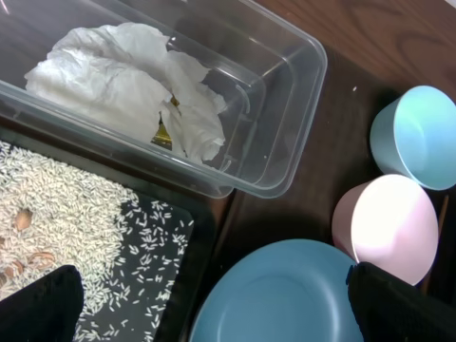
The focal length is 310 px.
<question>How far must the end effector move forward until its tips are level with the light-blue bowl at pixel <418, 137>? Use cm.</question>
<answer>30.1 cm.</answer>
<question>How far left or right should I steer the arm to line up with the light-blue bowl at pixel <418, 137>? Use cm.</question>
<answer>Right 26.3 cm.</answer>
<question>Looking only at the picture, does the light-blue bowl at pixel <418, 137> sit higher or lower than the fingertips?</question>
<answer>Higher.</answer>
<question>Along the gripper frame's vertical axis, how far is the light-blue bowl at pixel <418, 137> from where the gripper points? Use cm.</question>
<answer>Down 6.0 cm.</answer>
